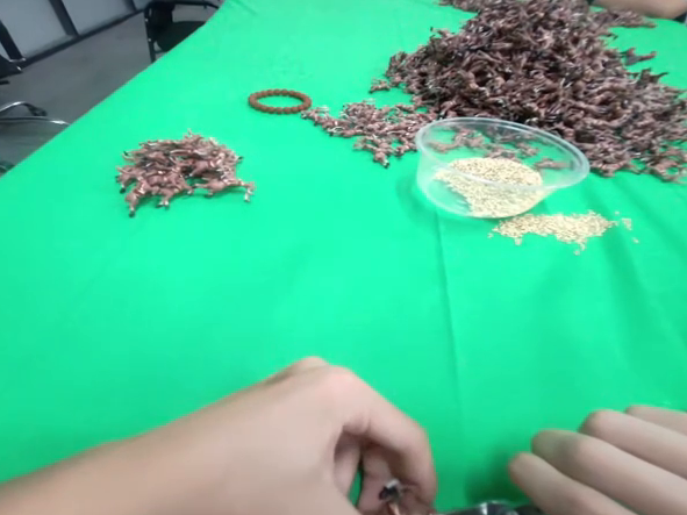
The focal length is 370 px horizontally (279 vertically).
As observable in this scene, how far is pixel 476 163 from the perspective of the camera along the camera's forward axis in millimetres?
371

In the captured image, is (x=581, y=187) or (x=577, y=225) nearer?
(x=577, y=225)

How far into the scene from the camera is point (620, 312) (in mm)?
273

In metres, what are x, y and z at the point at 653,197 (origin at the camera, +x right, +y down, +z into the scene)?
(0.310, -0.082, 0.390)

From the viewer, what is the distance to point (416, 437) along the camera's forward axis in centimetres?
15.9

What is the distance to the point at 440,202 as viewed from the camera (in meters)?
0.35

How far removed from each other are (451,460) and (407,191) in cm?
27.3

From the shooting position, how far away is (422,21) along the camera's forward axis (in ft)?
2.82

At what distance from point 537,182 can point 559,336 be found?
0.611 feet

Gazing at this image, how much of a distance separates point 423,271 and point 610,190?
0.26 metres

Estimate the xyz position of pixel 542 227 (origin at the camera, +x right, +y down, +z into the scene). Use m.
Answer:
(0.174, -0.036, 0.337)

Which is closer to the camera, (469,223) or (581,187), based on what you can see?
(469,223)

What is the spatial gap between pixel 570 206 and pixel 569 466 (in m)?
0.31

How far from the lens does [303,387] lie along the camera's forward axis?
15.0cm

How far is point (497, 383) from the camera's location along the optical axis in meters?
0.22

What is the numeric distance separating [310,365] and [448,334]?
0.11 m

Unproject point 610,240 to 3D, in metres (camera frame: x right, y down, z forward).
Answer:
(0.228, -0.021, 0.334)

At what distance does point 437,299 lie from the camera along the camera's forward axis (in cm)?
26.5

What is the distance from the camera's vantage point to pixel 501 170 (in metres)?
0.36

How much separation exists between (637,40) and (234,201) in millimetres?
1077
